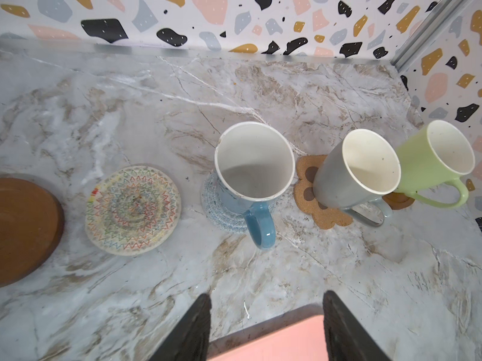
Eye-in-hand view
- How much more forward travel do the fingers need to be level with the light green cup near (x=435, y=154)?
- 198 mm or so.
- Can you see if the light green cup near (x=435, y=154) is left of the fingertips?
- No.
